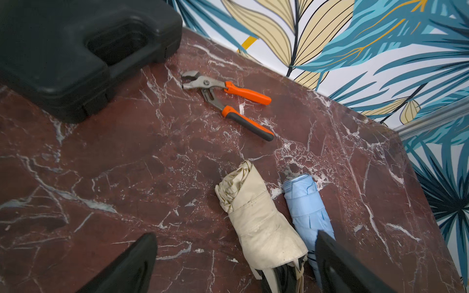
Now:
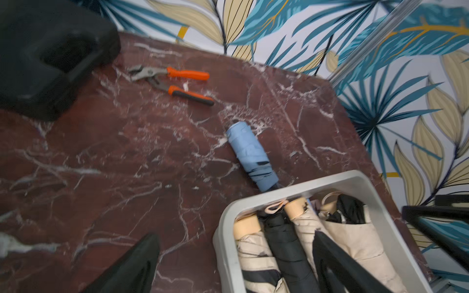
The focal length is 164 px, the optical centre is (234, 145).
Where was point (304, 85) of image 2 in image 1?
[371, 133]
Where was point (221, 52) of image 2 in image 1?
[284, 73]
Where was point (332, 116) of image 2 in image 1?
[402, 181]
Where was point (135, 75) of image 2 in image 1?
[188, 83]
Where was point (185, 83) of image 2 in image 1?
[242, 105]
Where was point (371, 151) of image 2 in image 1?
[450, 242]
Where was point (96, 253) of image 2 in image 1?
out of view
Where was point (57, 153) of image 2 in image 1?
[68, 170]
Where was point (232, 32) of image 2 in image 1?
[304, 55]
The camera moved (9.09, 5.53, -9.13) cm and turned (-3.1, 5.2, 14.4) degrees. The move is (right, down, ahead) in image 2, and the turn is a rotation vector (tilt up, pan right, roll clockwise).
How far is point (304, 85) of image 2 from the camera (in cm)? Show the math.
In image 1: (371, 133)
Lens distortion: small
Without the rotation = (371, 133) rotated by (3.1, -5.2, -14.4) degrees = (341, 95)
Parallax in x = 341 - 304 = 37 px
Pixels from centre = 341 - 234 = 107 px
Depth = (focal length * move right - pixels from centre * move ahead) / parallax = (164 * 9.09 - 107 * (-9.13)) / 37 = (1490.76 - (-976.91)) / 37 = 2467.67 / 37 = 66.7 cm
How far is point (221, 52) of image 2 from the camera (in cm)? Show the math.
In image 1: (284, 73)
Lens distortion: small, but non-square pixels can throw off triangulation
Estimated depth ≈ 57.5 cm
